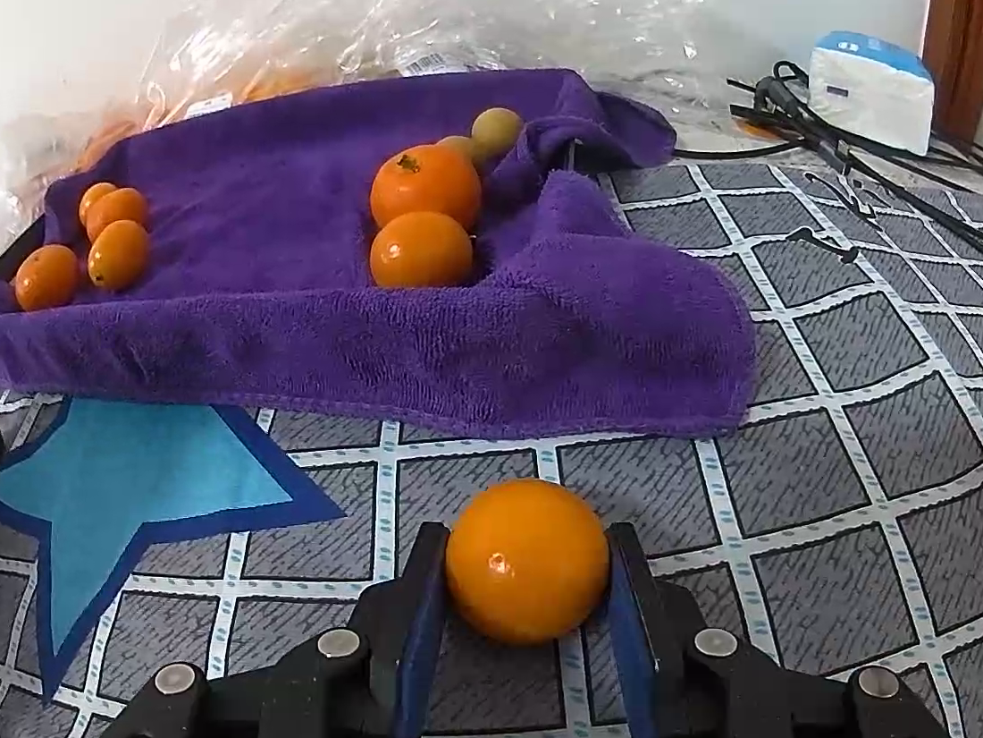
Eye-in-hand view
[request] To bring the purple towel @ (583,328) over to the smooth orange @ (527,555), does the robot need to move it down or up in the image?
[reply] Down
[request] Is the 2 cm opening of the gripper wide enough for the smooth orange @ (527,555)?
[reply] No
